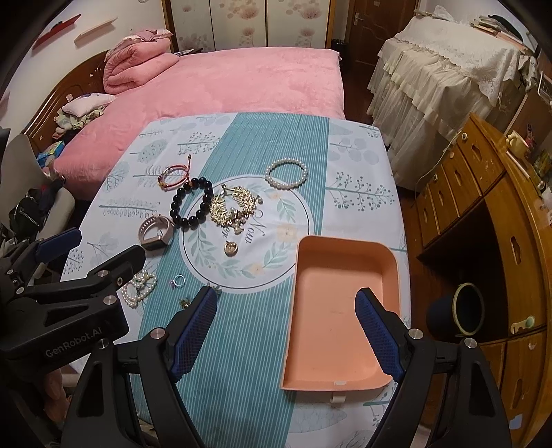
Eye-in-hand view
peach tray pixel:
345,275
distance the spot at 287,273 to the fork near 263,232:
not found
